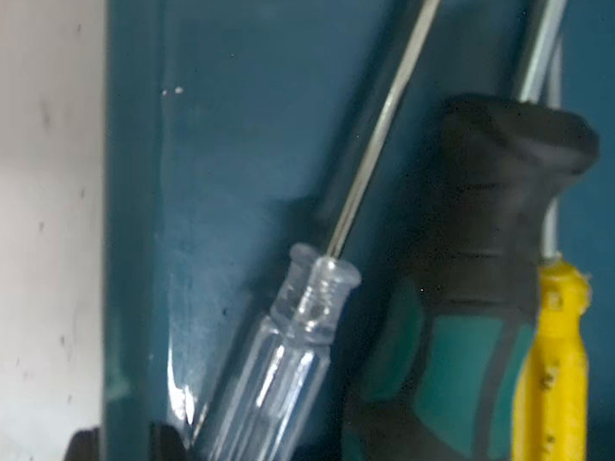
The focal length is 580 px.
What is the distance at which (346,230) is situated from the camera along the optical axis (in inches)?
5.71

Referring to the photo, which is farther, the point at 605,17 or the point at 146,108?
the point at 605,17

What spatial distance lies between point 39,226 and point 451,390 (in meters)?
0.097

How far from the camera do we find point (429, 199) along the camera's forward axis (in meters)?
0.150

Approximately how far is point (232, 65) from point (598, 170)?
0.298ft

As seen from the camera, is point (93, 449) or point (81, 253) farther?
point (81, 253)

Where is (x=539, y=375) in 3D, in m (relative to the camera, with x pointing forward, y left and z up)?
(0.163, -0.049, -0.029)

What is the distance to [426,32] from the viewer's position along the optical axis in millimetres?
141

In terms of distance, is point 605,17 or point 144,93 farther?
point 605,17

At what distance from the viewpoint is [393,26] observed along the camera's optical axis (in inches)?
5.50

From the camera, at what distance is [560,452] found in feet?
0.548

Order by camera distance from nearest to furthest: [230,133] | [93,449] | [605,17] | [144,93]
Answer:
[144,93] < [93,449] < [230,133] < [605,17]

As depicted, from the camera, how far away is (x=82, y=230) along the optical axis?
0.138 meters

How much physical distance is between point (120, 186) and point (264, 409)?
0.089m

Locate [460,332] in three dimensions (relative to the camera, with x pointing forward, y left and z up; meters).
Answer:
(0.138, -0.028, -0.018)

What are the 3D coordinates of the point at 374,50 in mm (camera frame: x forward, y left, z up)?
(140, -14, 39)

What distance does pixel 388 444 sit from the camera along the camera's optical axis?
0.141 m

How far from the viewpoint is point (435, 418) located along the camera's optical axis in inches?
5.53

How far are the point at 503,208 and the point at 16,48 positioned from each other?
11.1 centimetres

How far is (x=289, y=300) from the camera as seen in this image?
0.142 m

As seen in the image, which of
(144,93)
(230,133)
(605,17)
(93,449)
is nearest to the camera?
(144,93)

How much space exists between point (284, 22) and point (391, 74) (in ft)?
0.091
